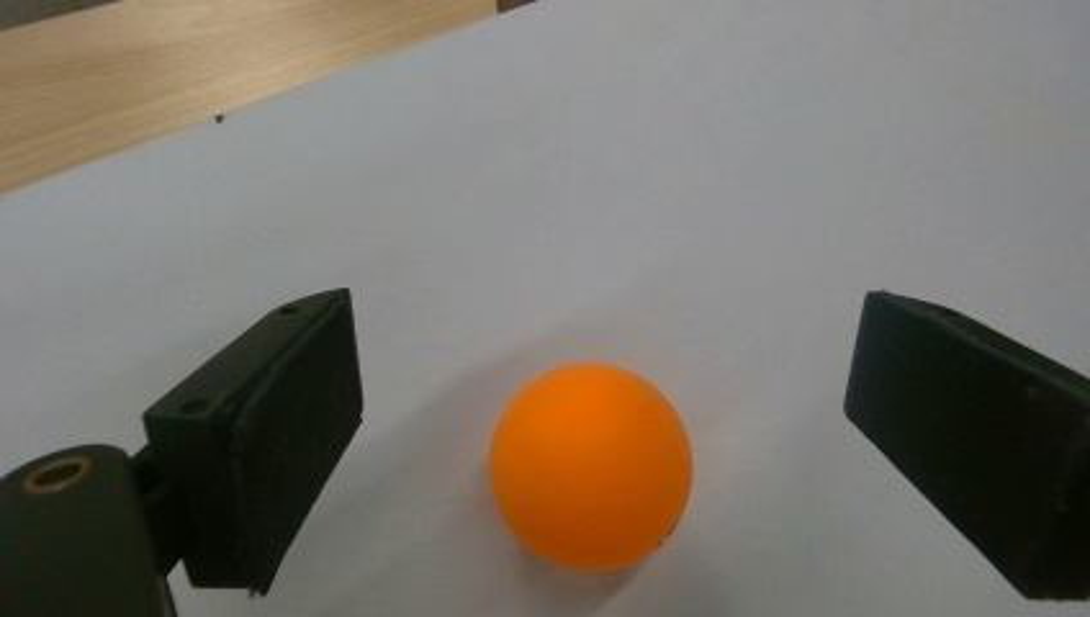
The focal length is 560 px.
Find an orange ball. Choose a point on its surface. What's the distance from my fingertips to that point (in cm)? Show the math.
Where the fingertips would meet: at (594, 318), depth ~ 11.2 cm
Orange ball: at (592, 456), depth ~ 9.9 cm
Ahead = object depth - fingertip depth = 9.9 - 11.2 = -1.3 cm
Right of the fingertips ~ -0.1 cm
Down from the fingertips ~ 2.4 cm
Straight-line distance = sqrt(ahead**2 + right**2 + down**2) = sqrt((-1.3)**2 + (-0.1)**2 + 2.4**2) = 2.7 cm
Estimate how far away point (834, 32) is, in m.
0.235
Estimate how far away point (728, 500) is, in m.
0.134
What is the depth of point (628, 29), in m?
0.218
